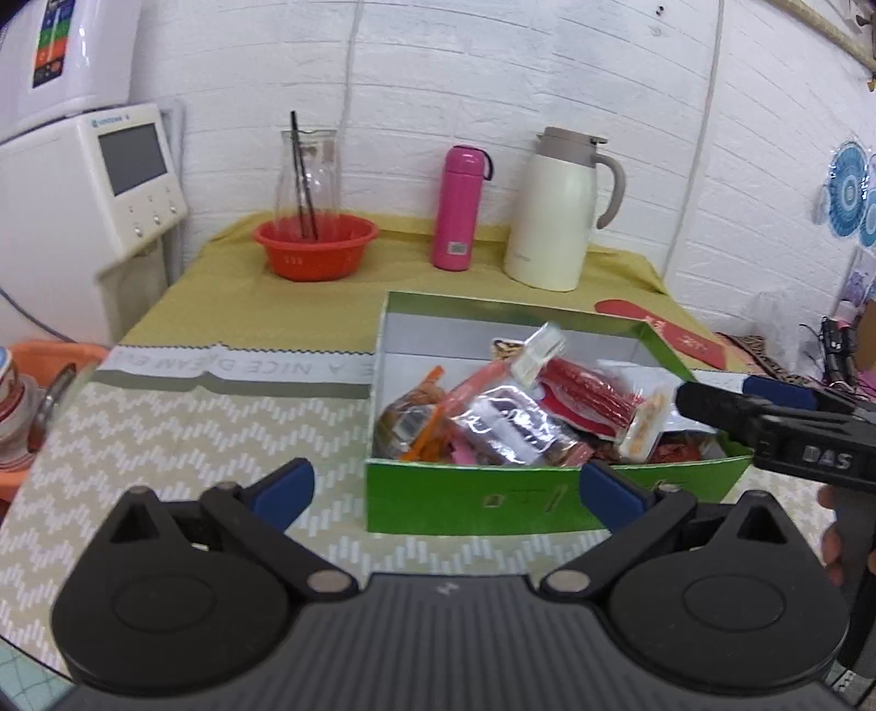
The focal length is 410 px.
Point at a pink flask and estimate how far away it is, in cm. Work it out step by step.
Position in the image: (457, 208)
Endpoints: (438, 204), (479, 212)
Size in the image = √((479 - 438)² + (212 - 204)²) = 42 px
Real size ≈ 6.5 cm
Depth = focal length × real size / size in the image = 410 × 6.5 / 42 = 63.5 cm
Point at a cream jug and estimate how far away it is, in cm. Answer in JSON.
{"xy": [556, 211], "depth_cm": 57.7}
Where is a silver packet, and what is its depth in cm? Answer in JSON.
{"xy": [509, 421], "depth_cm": 25.7}
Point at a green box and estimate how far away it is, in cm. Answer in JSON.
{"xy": [466, 495], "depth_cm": 22.0}
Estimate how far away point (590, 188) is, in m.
0.56
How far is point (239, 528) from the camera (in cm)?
7.1
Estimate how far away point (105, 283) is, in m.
0.42
